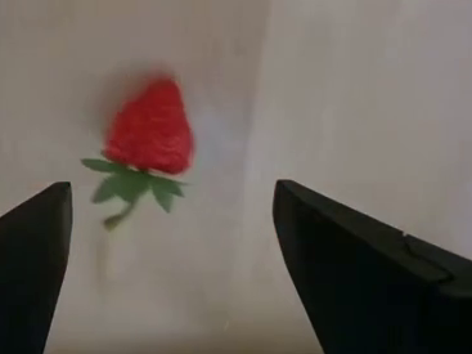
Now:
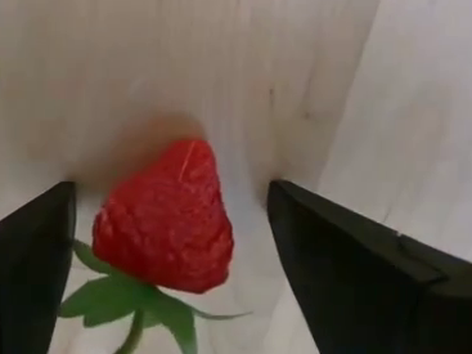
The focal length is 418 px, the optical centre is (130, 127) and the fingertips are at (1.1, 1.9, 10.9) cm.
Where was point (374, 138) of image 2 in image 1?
[280, 59]
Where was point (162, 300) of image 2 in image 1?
[150, 181]
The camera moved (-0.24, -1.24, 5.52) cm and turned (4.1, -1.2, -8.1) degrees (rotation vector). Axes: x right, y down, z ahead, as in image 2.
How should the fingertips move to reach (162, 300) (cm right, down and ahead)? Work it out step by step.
Same point in image 1: (150, 181)
Lens distortion: small
Without the rotation = (150, 181) rotated by (-4.1, 1.2, 8.1) degrees = (149, 215)
Disparity in y = 215 - 300 = -85 px
Pixels from centre = 215 - 127 = 88 px
Depth = (focal length * move down - pixels from centre * move ahead) / disparity = (418 * (-1.24) - 88 * 5.52) / (-85) = (-518.32 - 485.76) / (-85) = -1004.08 / (-85) = 11.8 cm
Right of the camera = (x - centre x) * depth / focal length = (162 - 130) * 11.8 / 418 = 0.9 cm
Down from the camera = (y - centre y) * depth / focal length = (300 - 127) * 11.8 / 418 = 4.9 cm
Offset = (right, down, depth) - fingertips = (0.9, 4.9, 11.8) - (1.1, 1.9, 10.9) = (-0.2, 3.0, 0.9) cm
Between the fingers? no
